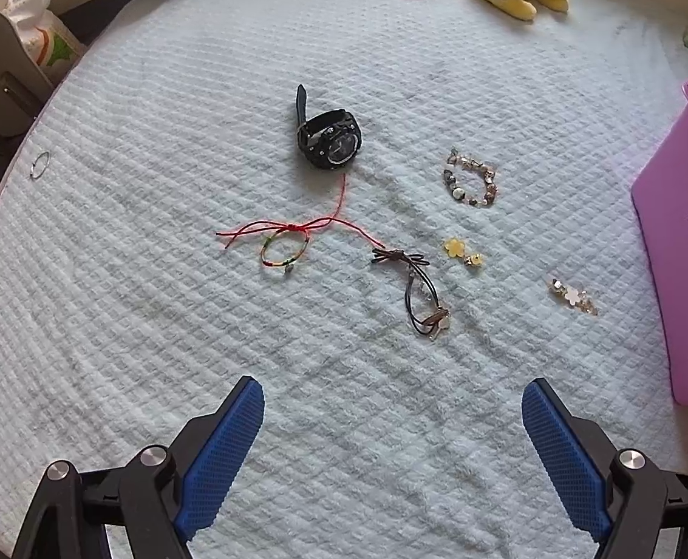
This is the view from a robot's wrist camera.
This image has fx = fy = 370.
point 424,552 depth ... 24.8 cm
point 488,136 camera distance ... 41.1 cm
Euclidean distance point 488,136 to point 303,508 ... 44.8 cm
